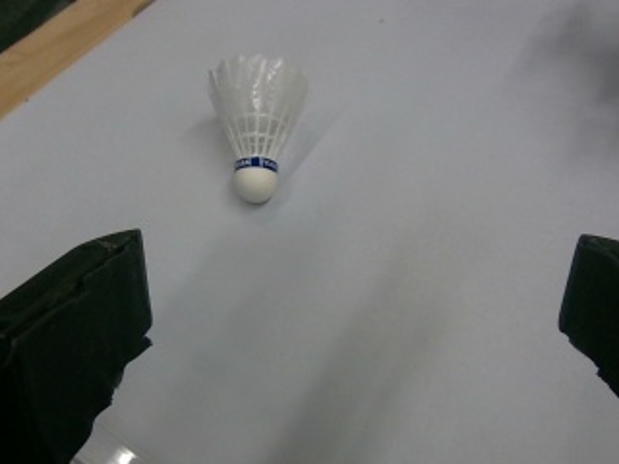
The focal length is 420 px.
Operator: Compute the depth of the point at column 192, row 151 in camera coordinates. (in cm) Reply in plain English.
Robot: I'd estimate 28.1 centimeters.
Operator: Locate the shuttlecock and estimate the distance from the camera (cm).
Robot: column 256, row 116, 24.6 centimeters
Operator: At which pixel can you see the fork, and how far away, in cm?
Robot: I don't see a fork.
